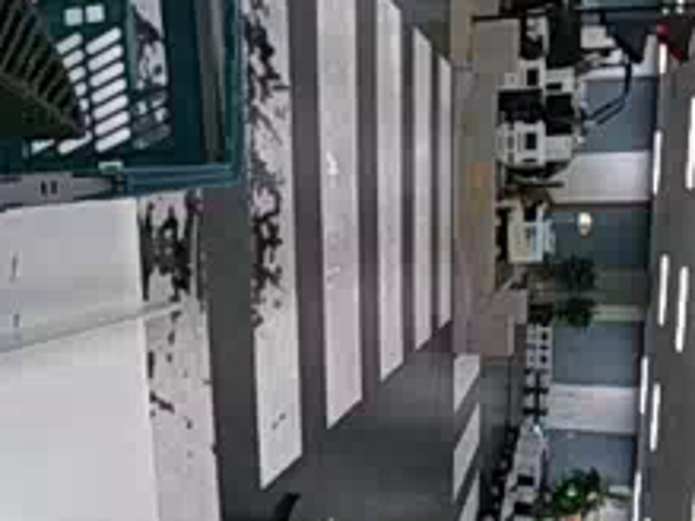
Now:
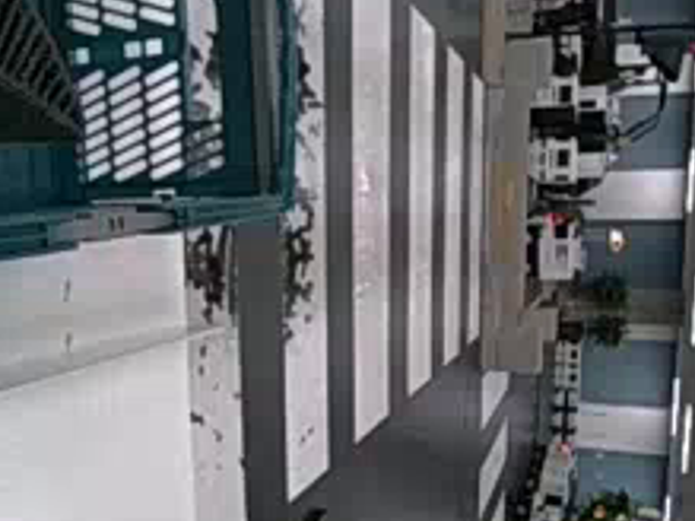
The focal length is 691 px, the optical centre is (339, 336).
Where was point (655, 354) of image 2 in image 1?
[623, 335]
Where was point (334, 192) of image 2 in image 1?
[302, 178]
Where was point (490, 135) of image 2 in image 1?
[458, 118]
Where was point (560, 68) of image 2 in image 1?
[526, 51]
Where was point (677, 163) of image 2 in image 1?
[642, 145]
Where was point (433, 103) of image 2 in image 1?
[400, 86]
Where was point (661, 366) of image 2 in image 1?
[630, 347]
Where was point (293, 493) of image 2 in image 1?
[266, 480]
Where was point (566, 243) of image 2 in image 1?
[535, 225]
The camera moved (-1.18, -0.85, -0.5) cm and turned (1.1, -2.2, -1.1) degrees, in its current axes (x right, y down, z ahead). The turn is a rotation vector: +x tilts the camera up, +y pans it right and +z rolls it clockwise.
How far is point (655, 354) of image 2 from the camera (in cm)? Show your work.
Match in image 1: (623, 335)
Lens distortion: small
Corrected for the turn = (623, 335) rotated by (-1.1, 2.2, 1.1) degrees = (654, 354)
Shift in x = 654 - 655 = -1 px, too small to triangulate
Depth by eye ≈ 1343.6 cm
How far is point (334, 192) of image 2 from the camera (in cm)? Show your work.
Match in image 1: (302, 178)
Lens distortion: small
Corrected for the turn = (302, 178) rotated by (-1.1, 2.2, 1.1) degrees = (332, 192)
Shift in x = 332 - 334 = -2 px, too small to triangulate
Depth by eye ≈ 289.1 cm
